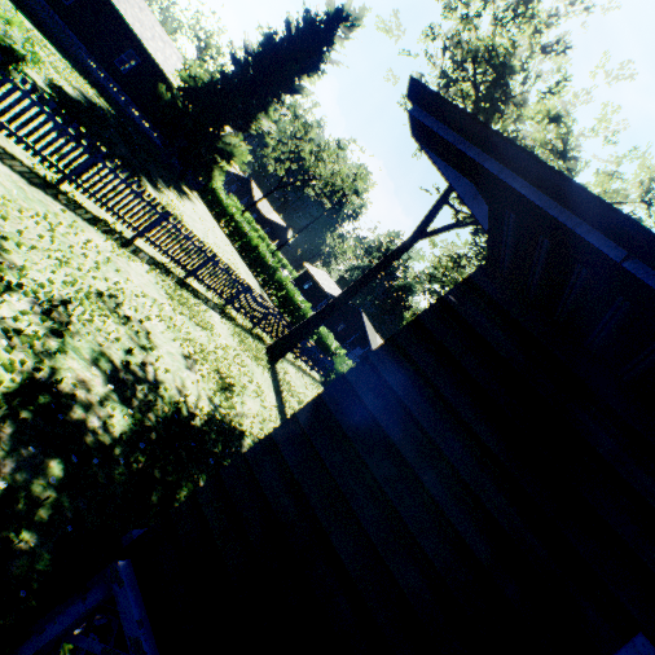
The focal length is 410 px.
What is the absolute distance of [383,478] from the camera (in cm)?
280

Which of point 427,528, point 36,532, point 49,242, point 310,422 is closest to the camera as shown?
point 427,528

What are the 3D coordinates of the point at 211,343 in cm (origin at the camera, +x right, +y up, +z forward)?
(-333, -45, 1214)

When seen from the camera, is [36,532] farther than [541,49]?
No

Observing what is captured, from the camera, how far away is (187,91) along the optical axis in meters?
30.9

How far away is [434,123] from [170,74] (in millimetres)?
36994

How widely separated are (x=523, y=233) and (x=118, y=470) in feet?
17.6

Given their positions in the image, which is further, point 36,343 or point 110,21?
point 110,21

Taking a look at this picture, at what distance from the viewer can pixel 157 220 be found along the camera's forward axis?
12064mm

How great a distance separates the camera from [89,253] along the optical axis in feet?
29.5

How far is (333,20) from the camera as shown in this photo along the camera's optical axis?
103ft

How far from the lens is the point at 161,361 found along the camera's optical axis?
27.8ft

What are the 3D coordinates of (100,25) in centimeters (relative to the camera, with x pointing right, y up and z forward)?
(-1554, 2071, 2751)

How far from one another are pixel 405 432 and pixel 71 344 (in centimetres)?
550

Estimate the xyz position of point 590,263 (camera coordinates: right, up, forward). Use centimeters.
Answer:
(116, 28, 177)

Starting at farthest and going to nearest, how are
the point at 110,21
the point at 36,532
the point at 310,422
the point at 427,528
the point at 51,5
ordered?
the point at 110,21, the point at 51,5, the point at 36,532, the point at 310,422, the point at 427,528

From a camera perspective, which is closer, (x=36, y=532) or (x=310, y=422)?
(x=310, y=422)

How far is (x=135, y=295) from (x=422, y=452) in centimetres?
857

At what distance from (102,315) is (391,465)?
6601 mm

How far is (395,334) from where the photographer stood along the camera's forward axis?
3117 millimetres

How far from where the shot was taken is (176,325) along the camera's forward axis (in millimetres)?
10389

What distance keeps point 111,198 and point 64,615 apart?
10.2m

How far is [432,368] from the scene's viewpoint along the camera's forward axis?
2.94 metres
